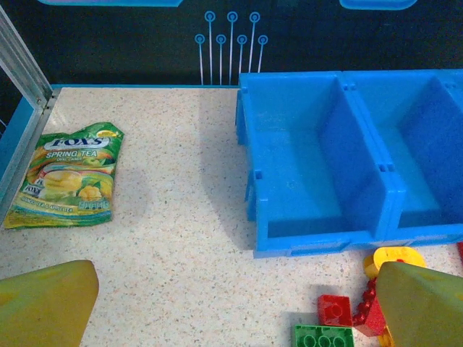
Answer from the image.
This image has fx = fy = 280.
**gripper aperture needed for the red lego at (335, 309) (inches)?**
Approximately 1.4 inches

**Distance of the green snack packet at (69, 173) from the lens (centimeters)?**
Approximately 39.3 centimeters

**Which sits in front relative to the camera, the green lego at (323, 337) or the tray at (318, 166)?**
The green lego

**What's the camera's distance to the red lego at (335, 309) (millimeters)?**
Approximately 320 millimeters

